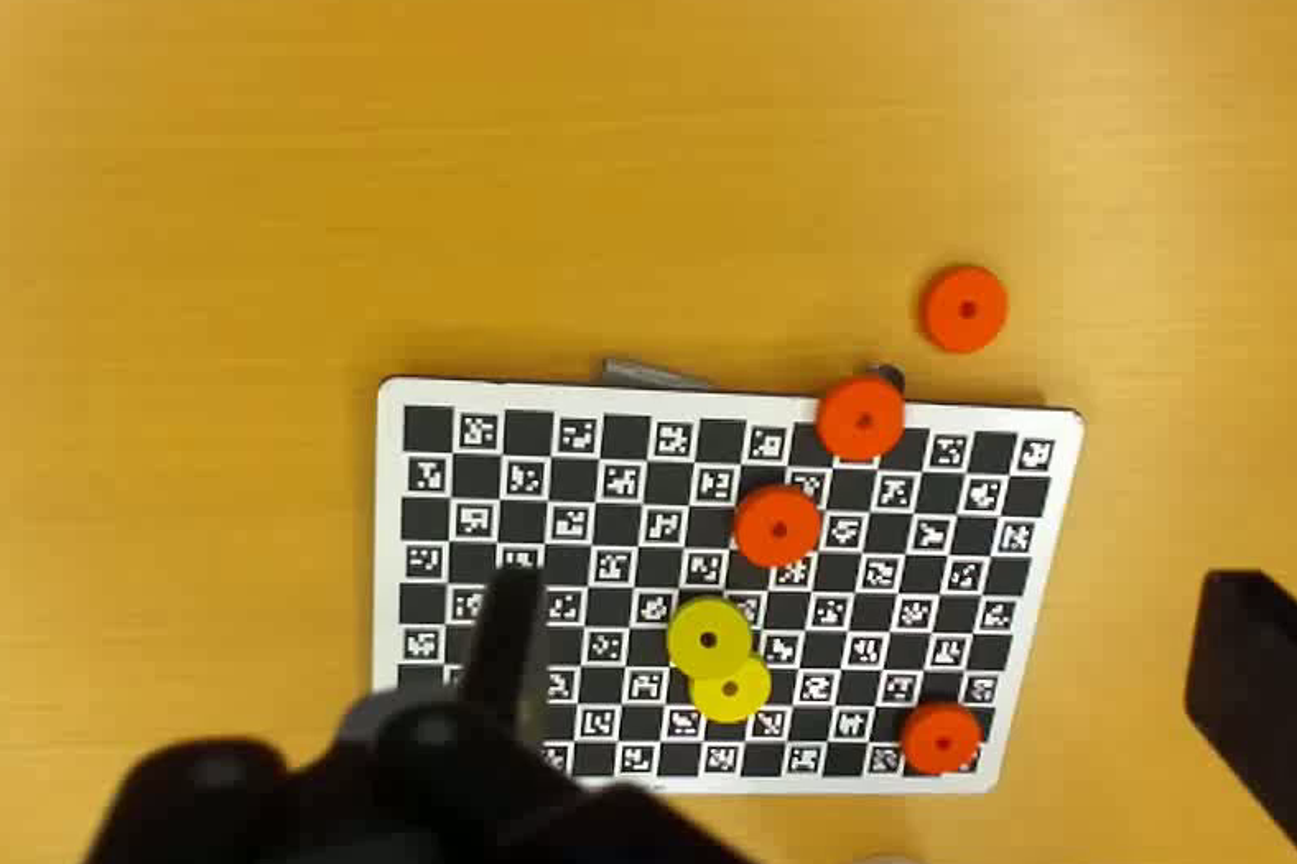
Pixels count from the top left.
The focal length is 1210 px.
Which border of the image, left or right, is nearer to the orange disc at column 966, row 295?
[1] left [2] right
[2] right
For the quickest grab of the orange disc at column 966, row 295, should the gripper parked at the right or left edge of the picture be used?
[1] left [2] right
[2] right
